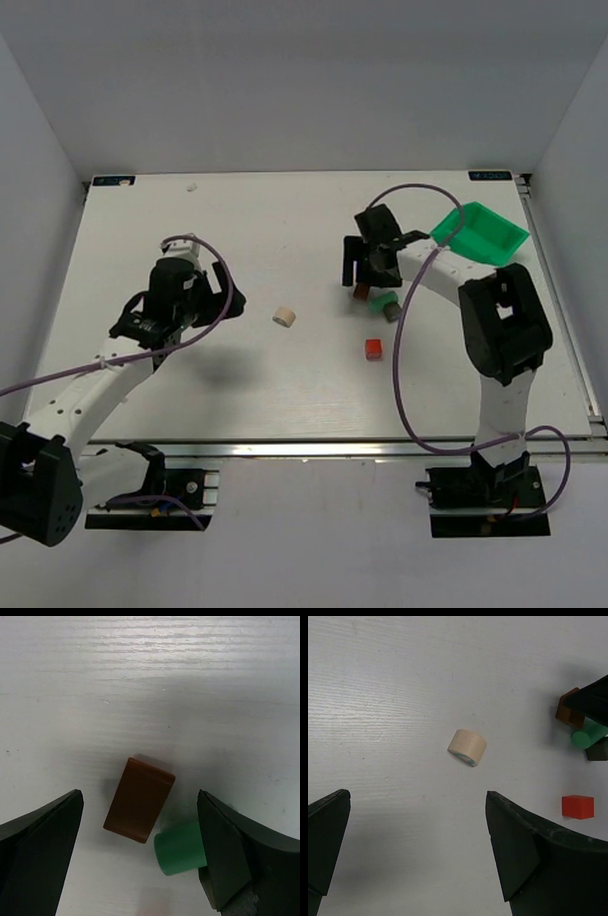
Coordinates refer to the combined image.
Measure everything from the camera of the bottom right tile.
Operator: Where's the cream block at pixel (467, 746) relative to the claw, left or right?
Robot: Right
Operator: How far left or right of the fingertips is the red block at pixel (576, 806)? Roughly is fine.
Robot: Right 22 centimeters
